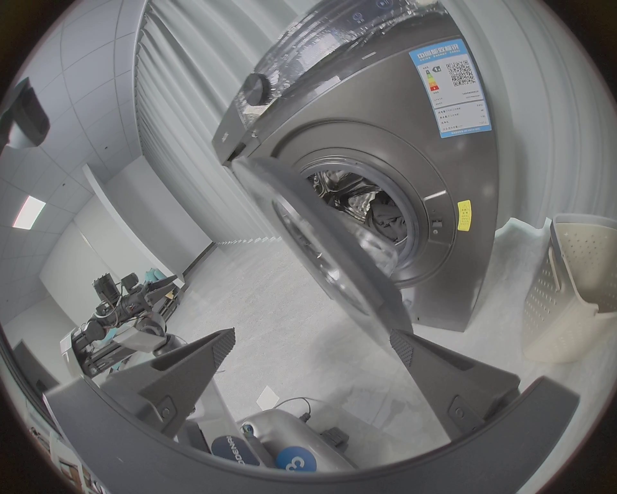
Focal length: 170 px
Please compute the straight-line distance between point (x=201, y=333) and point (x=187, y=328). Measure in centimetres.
About 43.8 cm.
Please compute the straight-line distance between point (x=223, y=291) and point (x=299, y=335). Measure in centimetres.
About 120.8 cm.
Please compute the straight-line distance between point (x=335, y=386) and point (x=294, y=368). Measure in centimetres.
About 21.1 cm.
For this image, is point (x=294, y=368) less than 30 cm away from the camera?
No.
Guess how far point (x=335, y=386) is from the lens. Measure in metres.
About 0.499 m.
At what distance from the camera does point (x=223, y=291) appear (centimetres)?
About 161.0 cm.
